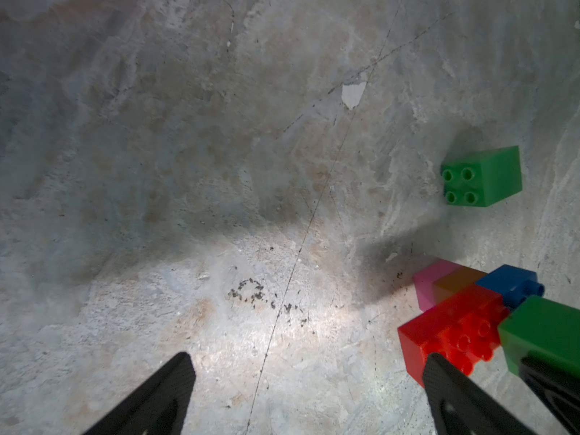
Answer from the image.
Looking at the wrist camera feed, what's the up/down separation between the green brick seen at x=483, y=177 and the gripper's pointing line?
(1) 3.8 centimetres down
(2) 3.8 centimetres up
2
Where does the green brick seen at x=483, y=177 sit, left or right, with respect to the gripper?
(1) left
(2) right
2
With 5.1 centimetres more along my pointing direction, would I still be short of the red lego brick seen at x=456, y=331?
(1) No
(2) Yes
1
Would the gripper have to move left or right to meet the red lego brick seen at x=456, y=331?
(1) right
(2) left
1
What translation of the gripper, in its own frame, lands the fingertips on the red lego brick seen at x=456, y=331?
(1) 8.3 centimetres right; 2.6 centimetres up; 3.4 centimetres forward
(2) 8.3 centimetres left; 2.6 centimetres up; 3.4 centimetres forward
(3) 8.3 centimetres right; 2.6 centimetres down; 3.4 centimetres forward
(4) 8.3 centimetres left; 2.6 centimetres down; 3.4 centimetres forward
3
